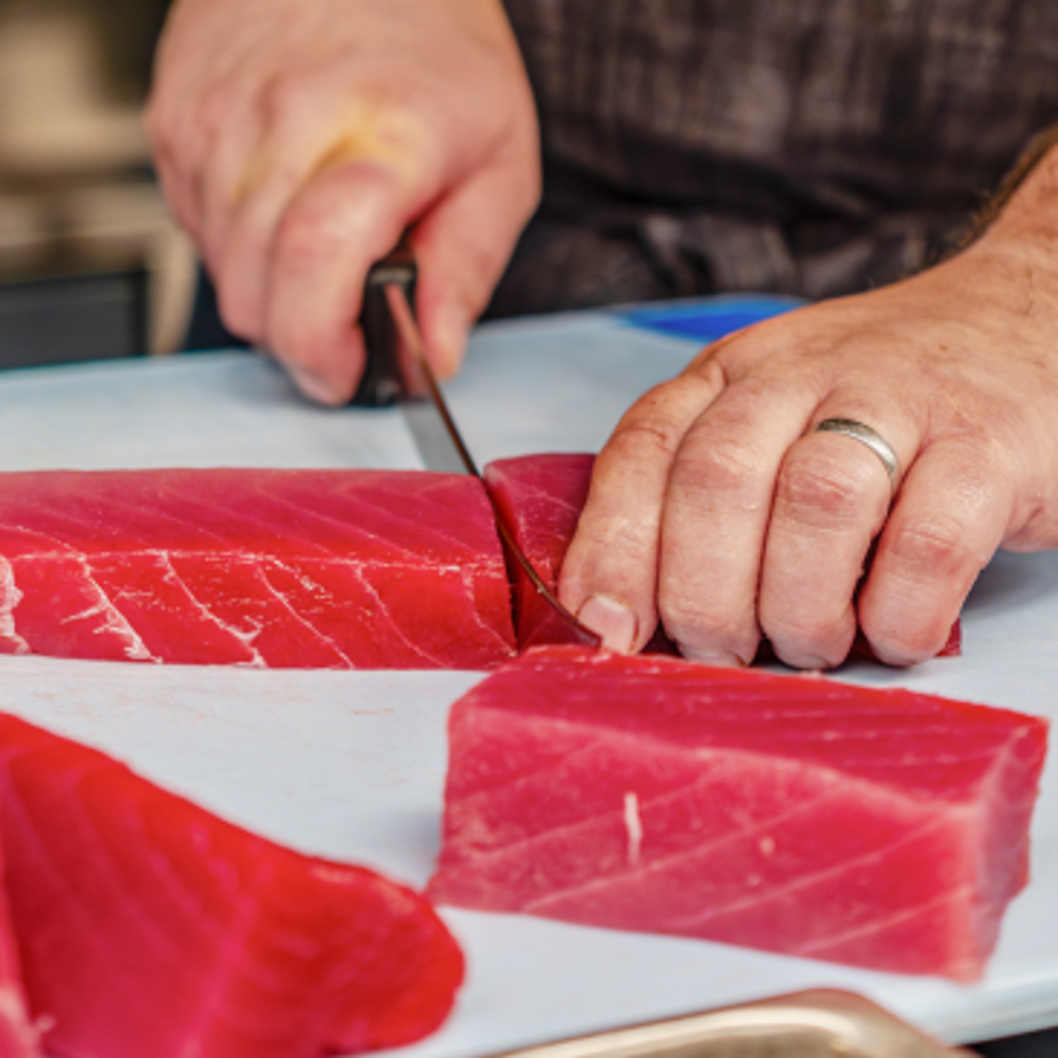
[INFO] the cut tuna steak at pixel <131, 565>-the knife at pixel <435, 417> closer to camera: cut tuna steak
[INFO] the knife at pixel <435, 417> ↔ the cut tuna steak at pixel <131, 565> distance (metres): 0.127
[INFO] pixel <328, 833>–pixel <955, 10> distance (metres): 0.376
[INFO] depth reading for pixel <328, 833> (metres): 0.504
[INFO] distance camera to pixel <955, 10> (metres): 0.744
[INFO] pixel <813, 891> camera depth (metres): 0.469
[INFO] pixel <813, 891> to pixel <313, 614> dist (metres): 0.139
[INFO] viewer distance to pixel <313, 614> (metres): 0.564
